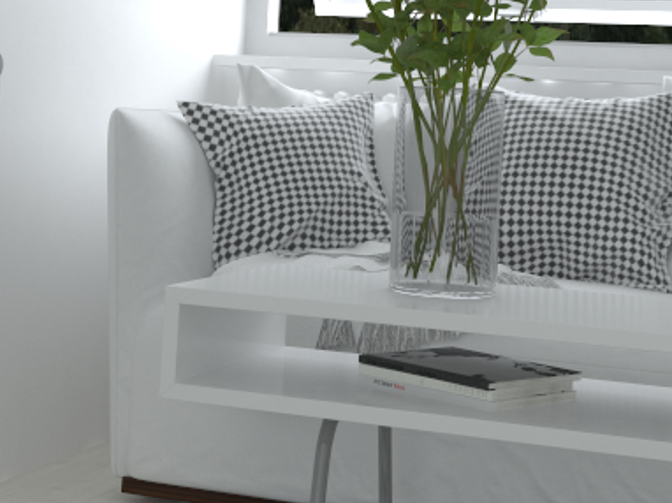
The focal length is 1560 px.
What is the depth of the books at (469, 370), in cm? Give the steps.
Edge pixels: (359, 355), (572, 386)
Physical span: about 31.7 cm
Apparent span = sqrt((572 - 359)^2 + (386 - 355)^2) = 215 px
Distance = focal length * physical span / apparent span = 1560 * 31.7 / 215 = 230.0 cm
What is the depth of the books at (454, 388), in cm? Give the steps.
Edge pixels: (358, 373), (574, 383)
Physical span: about 31.9 cm
Apparent span = sqrt((574 - 358)^2 + (383 - 373)^2) = 216 px
Distance = focal length * physical span / apparent span = 1560 * 31.9 / 216 = 230.4 cm
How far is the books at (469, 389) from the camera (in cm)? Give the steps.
Edge pixels: (359, 374), (579, 376)
Physical span: about 32.4 cm
Apparent span = sqrt((579 - 359)^2 + (376 - 374)^2) = 220 px
Distance = focal length * physical span / apparent span = 1560 * 32.4 / 220 = 229.7 cm
